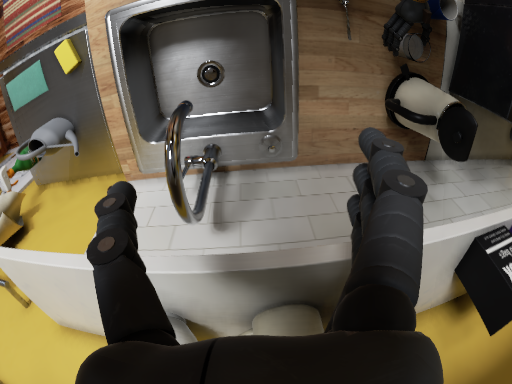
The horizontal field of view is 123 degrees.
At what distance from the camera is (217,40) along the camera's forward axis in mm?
634

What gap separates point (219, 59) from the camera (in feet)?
2.202

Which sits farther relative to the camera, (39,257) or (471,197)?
(471,197)

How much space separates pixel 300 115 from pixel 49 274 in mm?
642

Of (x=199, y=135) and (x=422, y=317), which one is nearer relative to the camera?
(x=422, y=317)

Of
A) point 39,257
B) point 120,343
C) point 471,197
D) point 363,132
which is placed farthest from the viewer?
point 471,197

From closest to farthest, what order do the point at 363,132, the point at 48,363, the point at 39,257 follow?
1. the point at 363,132
2. the point at 39,257
3. the point at 48,363

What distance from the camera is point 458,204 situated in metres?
0.510

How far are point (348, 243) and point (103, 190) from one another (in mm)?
759

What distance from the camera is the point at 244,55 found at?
2.194 feet

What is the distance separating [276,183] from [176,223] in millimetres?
283

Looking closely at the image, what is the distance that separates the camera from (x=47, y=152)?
54.5 cm

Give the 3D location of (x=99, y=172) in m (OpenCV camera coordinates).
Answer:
(-0.579, -0.072, 0.751)

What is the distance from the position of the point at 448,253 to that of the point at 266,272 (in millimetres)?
212

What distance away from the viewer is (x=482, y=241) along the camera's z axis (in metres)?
0.186

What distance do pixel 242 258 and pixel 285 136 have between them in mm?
517

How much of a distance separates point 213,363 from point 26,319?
0.598 m

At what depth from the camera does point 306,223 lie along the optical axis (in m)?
0.510

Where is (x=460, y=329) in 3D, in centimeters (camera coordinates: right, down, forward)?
(35.0, 23.5, 25.2)

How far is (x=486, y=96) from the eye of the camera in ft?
1.322

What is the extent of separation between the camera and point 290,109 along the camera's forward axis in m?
0.612

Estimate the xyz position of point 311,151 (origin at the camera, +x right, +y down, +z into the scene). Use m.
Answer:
(0.165, -0.120, 0.691)

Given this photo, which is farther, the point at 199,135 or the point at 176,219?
the point at 199,135
